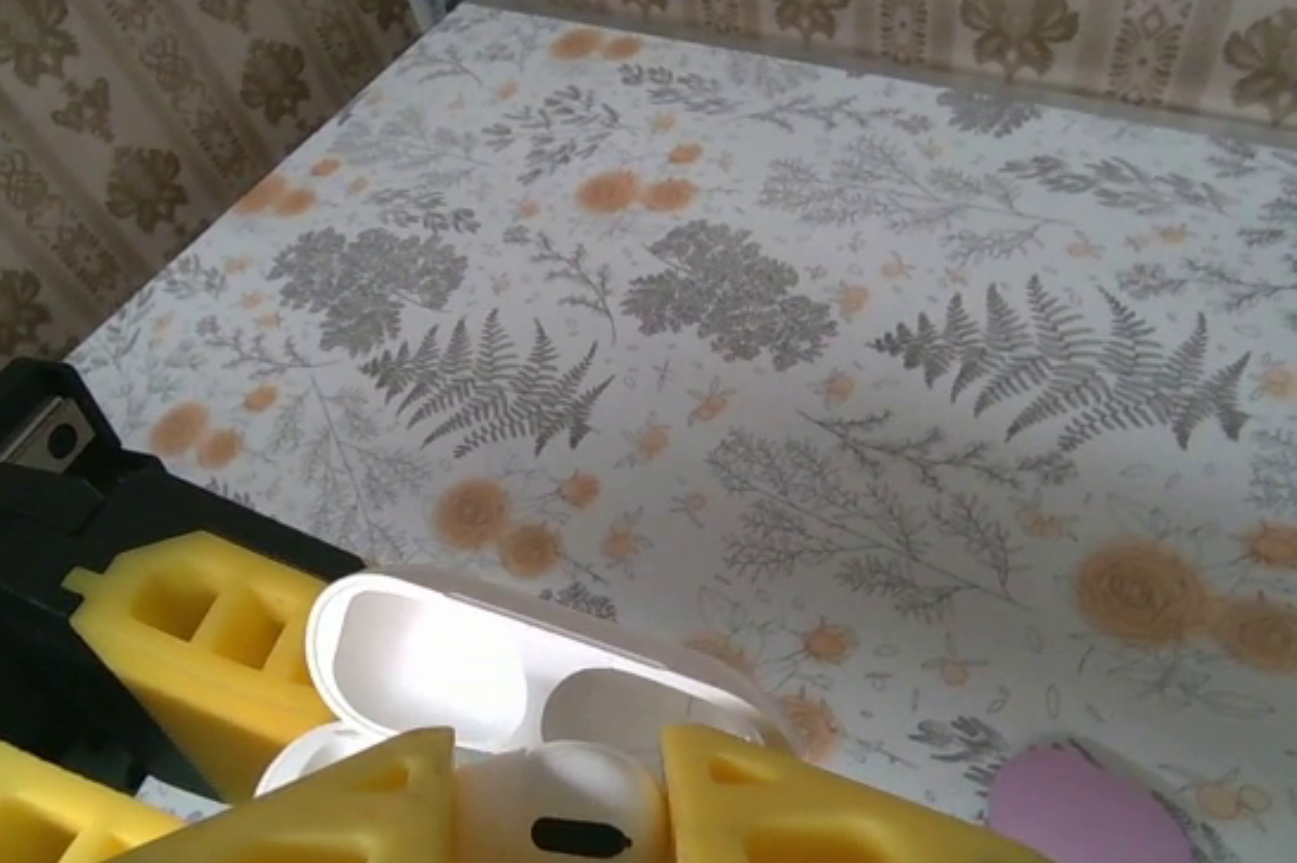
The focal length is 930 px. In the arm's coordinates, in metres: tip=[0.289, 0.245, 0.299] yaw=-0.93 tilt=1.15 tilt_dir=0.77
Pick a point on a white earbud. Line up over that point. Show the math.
White earbud: at (556, 821)
Spot straight below the gripper: (556, 774)
Offset right in the picture ≈ 0.003 m
Offset up in the picture ≈ -0.007 m
Picture right, in the arm's axes = (cos(yaw), sin(yaw)) = (cos(-0.93), sin(-0.93)) = (0.598, -0.802)
Picture up, in the arm's axes = (-sin(yaw), cos(yaw)) = (0.802, 0.598)
Move = offset right × picture right + offset up × picture up = 0.003 × (0.598, -0.802) + (-0.007) × (0.802, 0.598) = (-0.004, -0.007) m
New position = tip + move = (0.289, 0.245) + (-0.004, -0.007) = (0.285, 0.238) m
Distance to move = √((-0.004)² + (-0.007)²) = 0.008 m
Lined up to begin with (within 0.02 m)? 0.008 < 0.02, so yes
